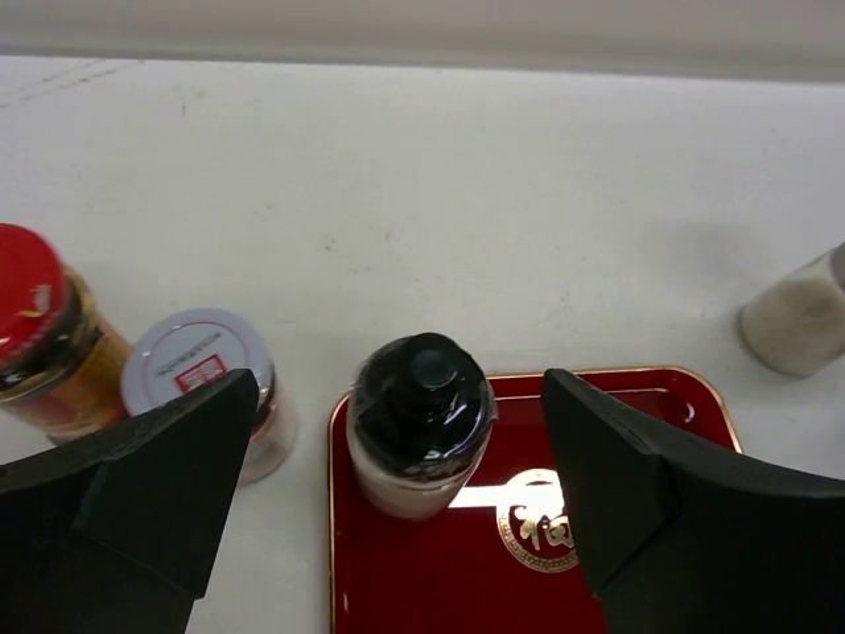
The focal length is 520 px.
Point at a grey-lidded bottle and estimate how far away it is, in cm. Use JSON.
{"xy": [420, 415], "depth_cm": 18.8}
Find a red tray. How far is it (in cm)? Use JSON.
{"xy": [489, 567], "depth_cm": 27.7}
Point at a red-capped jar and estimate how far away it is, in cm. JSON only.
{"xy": [62, 355], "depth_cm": 20.5}
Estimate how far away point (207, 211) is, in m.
0.380
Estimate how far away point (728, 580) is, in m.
0.062
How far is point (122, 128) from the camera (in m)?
0.415
